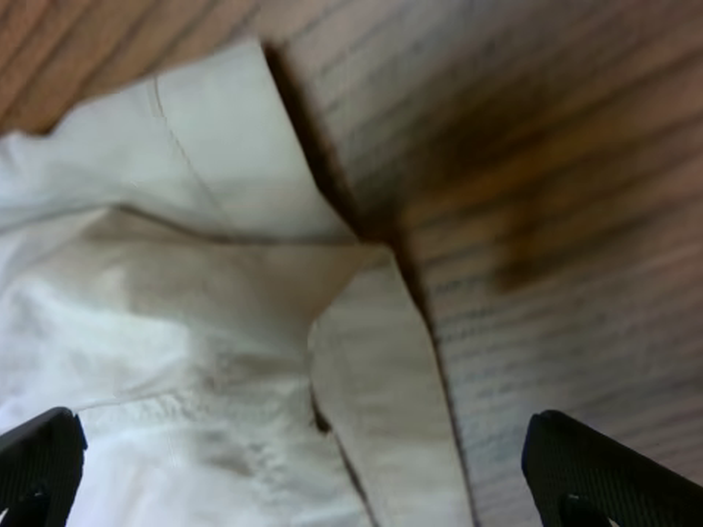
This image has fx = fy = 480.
**How far does the hand need to go straight ahead to be even with the cloth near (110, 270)? Roughly is fine.**
approximately 5 cm

**Does the hand's line of travel pass the cloth at a distance of 2 cm or less?**
no

